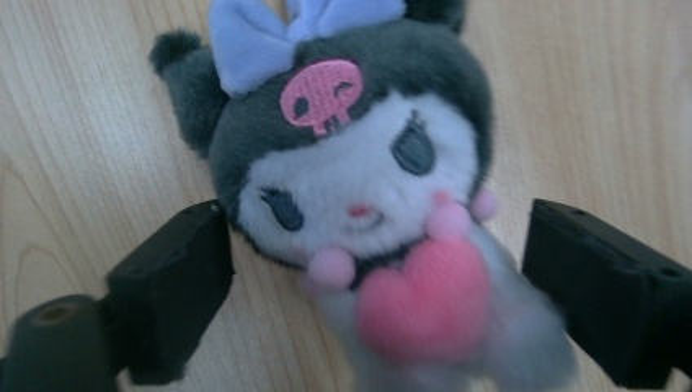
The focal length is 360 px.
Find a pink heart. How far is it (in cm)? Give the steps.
Location: (425, 304)
Edge pixels: (359, 300), (487, 300)
Span in the image = 487 − 359 = 128 px
Physical span ≈ 2.4 cm
Distance from the camera = focal length × physical span ÷ span in the image = 360 × 2.4 ÷ 128 = 6.8 cm
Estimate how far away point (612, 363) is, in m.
0.06
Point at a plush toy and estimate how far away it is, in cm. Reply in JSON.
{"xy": [358, 188], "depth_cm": 6.9}
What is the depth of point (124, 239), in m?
0.12
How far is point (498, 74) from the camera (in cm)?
12.2
